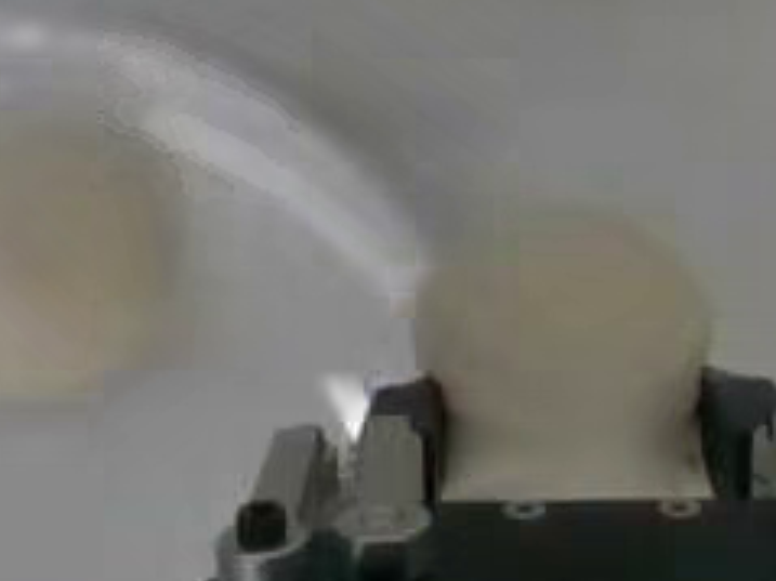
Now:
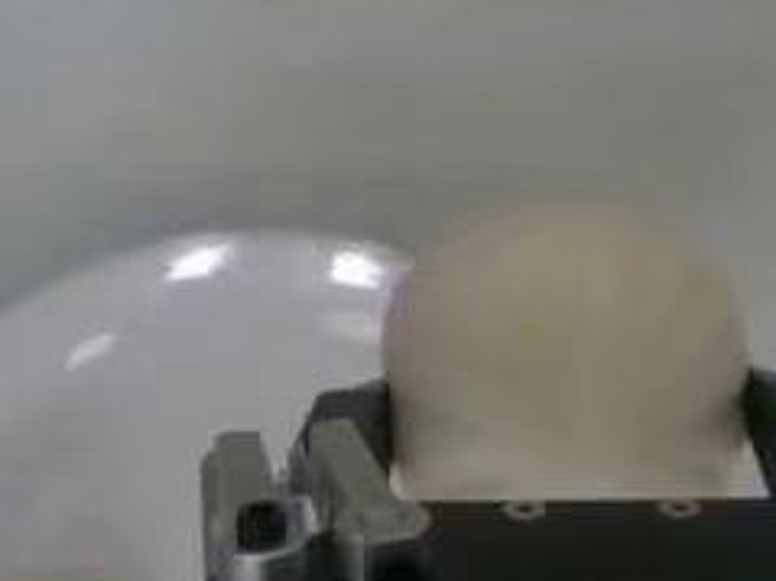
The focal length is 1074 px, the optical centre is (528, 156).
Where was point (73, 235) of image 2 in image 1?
out of view
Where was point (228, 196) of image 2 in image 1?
out of view
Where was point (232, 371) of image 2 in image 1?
out of view
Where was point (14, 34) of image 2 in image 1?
out of view
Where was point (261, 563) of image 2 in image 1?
on the gripper
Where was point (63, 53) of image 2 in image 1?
out of view
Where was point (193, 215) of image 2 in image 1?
out of view
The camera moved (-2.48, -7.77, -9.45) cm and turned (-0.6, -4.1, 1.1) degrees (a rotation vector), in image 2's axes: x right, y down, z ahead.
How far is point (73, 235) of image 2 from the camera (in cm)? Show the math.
Match in image 1: out of view, so can't triangulate
Depth ~ 42.3 cm
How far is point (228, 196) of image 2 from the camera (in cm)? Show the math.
Match in image 1: out of view, so can't triangulate
Depth ~ 43.6 cm
